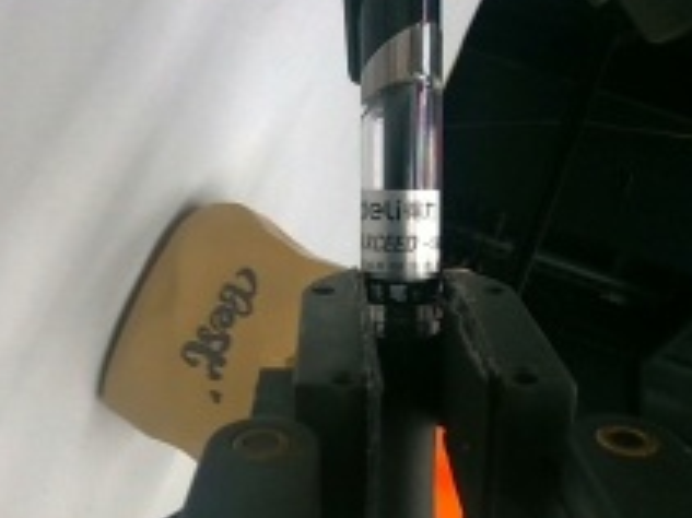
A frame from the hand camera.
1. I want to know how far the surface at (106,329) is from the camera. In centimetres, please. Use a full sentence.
The distance from the camera to the surface at (106,329) is 20.8 centimetres.
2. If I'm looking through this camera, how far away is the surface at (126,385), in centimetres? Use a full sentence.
The distance from the camera to the surface at (126,385) comes out to 20.7 centimetres.
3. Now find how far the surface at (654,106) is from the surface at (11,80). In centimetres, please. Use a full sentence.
Measured in 3D, the distance from the surface at (11,80) to the surface at (654,106) is 168.6 centimetres.
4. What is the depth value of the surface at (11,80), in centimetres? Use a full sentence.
Measured from the camera, the surface at (11,80) is 14.3 centimetres away.
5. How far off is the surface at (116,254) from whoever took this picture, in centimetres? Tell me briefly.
The depth of the surface at (116,254) is 20.0 centimetres.
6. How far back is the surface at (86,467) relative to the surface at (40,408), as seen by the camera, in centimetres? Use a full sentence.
Compared with the surface at (40,408), the surface at (86,467) is farther from the lens by 3.4 centimetres.
